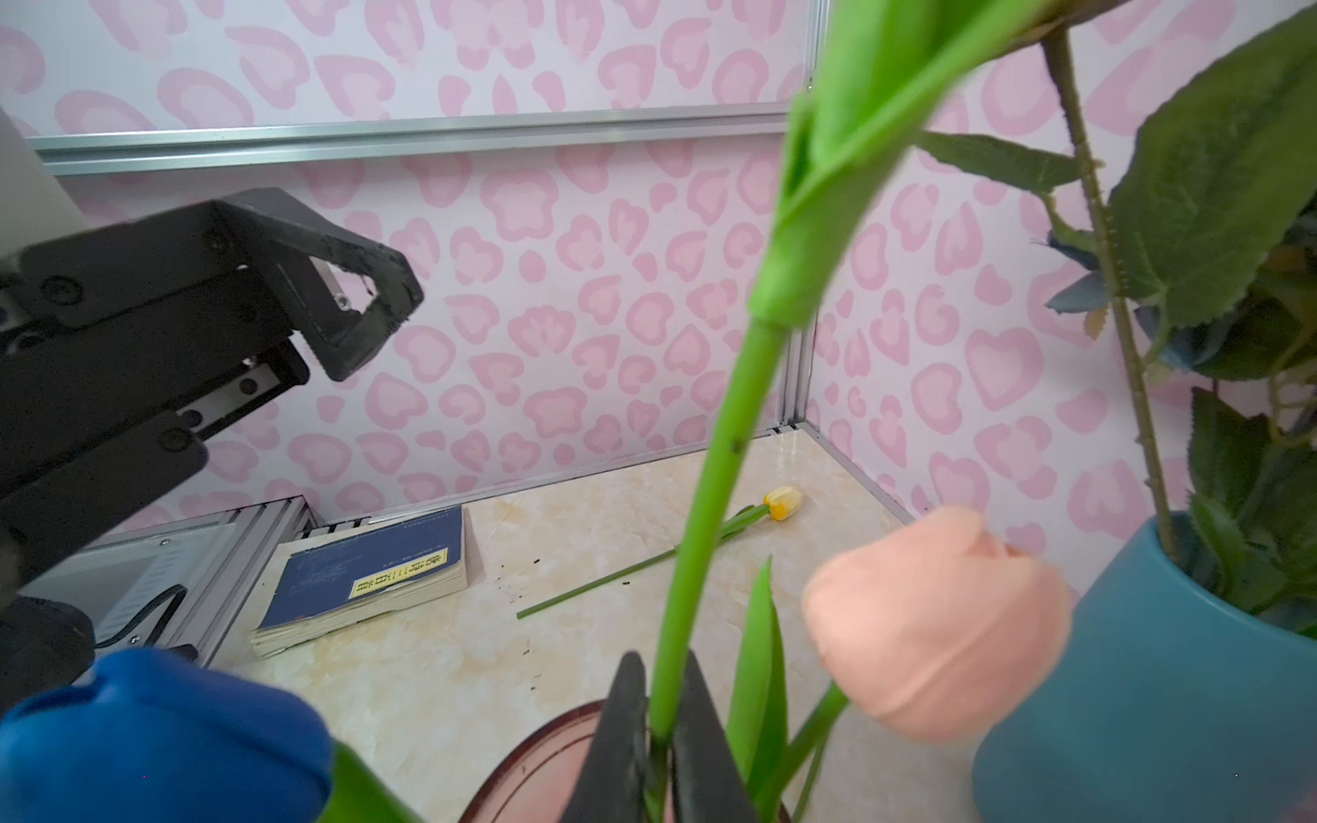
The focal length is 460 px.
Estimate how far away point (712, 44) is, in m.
0.529
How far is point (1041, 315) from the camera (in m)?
0.383
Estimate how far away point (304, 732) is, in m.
0.077
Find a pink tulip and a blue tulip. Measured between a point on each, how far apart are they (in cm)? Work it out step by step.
Pink tulip: at (935, 612), depth ≈ 8.2 cm
Blue tulip: at (171, 741), depth ≈ 6.4 cm
Offset in the image plane ≈ 11.8 cm
Depth offset = 8.2 - 6.4 = 1.8 cm
Total distance = √(offset in the image plane² + depth offset²) = √(11.8² + 1.8²) = 11.9 cm
